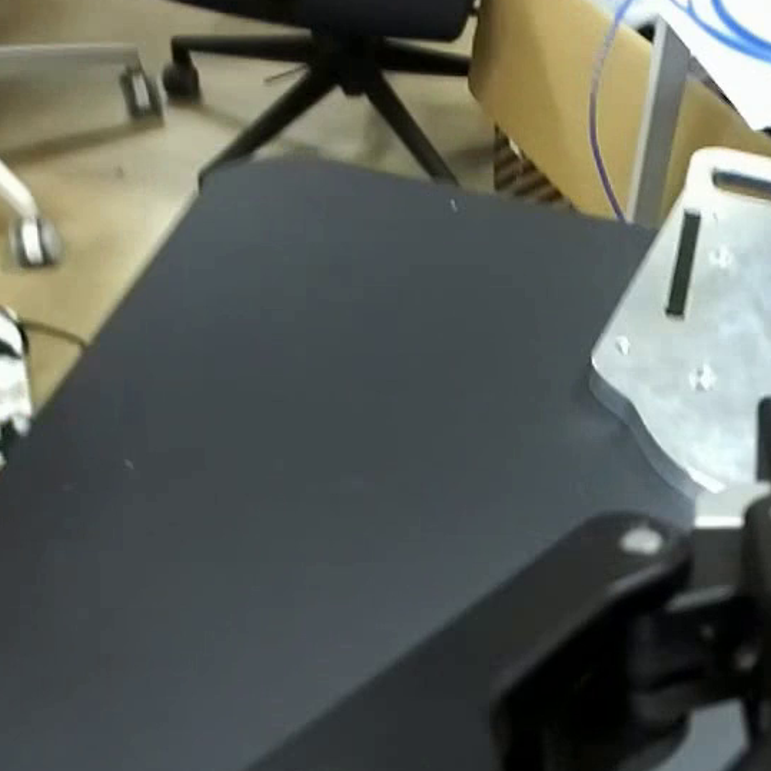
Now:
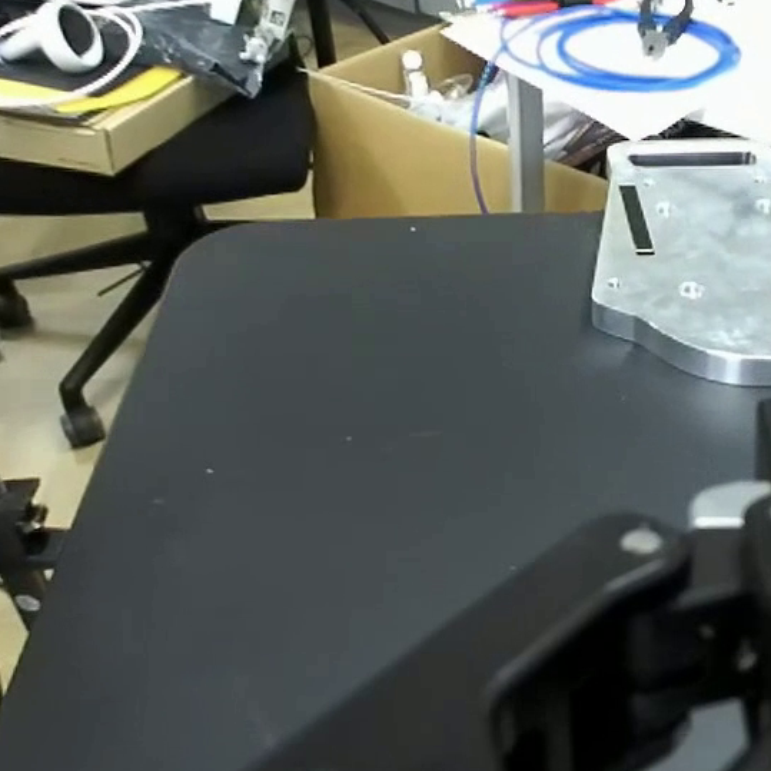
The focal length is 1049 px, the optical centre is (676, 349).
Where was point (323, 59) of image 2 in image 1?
out of view
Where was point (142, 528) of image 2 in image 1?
[38, 516]
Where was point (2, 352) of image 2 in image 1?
[165, 124]
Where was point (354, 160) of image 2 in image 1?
[515, 26]
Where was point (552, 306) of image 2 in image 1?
[558, 347]
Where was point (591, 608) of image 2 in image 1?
on the gripper
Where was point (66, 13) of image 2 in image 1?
out of view
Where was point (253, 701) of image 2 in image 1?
[57, 769]
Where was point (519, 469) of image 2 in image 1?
[437, 554]
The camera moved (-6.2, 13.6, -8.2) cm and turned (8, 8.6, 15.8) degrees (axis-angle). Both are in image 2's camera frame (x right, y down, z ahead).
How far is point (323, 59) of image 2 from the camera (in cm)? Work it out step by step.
In image 1: out of view, so can't triangulate
Estimated depth ≈ 176.9 cm
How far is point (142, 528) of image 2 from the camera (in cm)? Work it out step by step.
In image 1: (38, 516)
Lens distortion: small
Without the rotation = (38, 516) rotated by (-8, -8.6, -15.8) degrees = (-132, 919)
Shift in y = 919 - 528 = 391 px
Pixels from centre = 919 - 349 = 570 px
Depth = (focal length · move down - pixels from centre · move ahead) / shift = (1049 · 13.6 - 570 · (-8.2)) / 391 = (14266.4 - (-4674)) / 391 = 18940.4 / 391 = 48.4 cm
